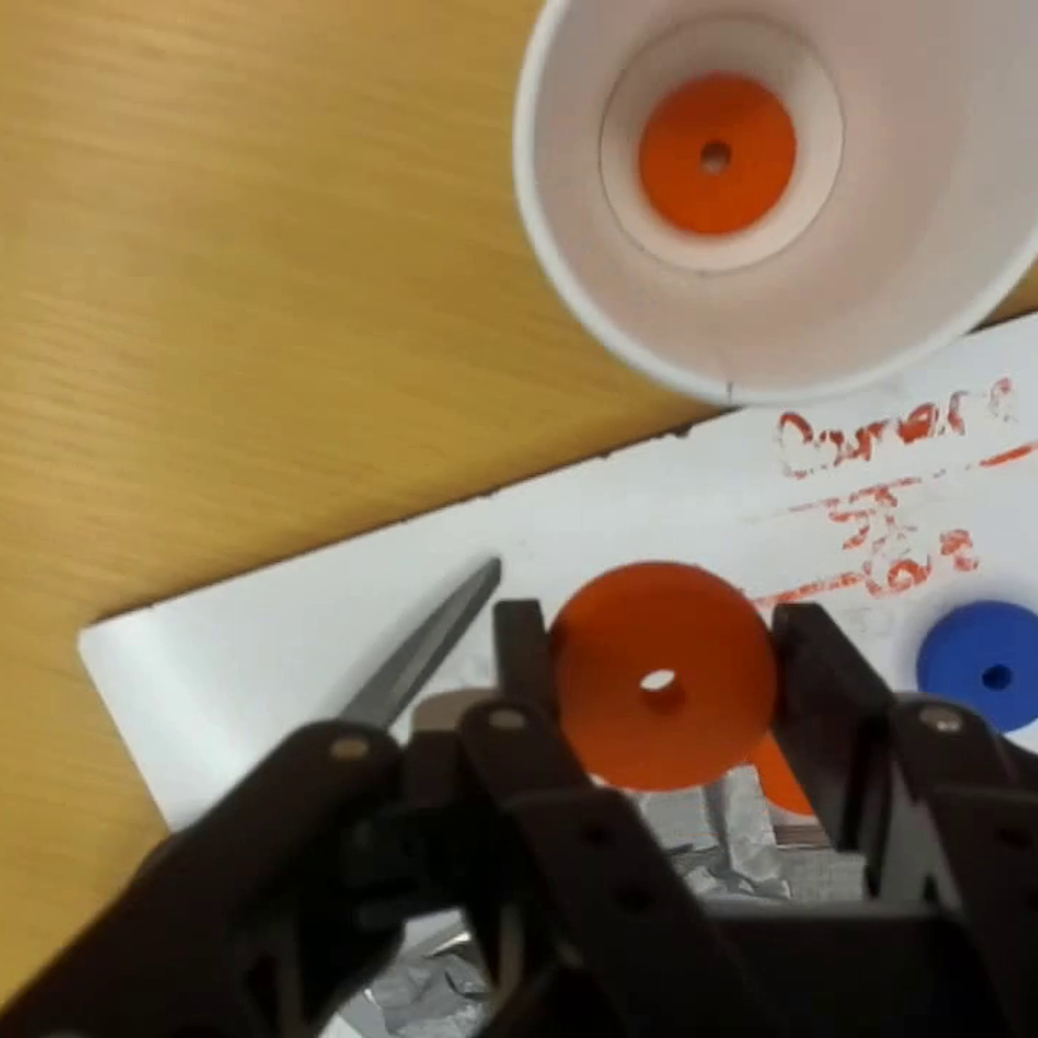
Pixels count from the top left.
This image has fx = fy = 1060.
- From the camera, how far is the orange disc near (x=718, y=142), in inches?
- 10.3 in
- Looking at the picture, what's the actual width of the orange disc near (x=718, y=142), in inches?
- 1.5 in
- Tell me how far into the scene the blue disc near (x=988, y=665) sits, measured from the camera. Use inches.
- 11.4 in
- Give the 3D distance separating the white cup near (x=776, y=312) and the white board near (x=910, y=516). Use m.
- 0.090 m
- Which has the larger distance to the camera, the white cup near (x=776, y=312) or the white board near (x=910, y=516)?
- the white board
